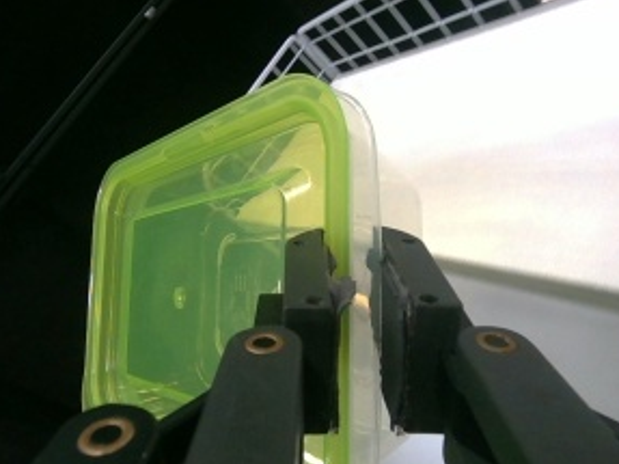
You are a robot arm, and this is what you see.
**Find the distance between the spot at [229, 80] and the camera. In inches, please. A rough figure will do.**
50

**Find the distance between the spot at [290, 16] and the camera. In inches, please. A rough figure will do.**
52

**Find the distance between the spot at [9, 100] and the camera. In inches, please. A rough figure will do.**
40

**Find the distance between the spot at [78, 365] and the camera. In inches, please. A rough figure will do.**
46

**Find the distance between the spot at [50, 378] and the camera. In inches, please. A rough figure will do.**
44

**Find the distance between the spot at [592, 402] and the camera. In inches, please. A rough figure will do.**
11

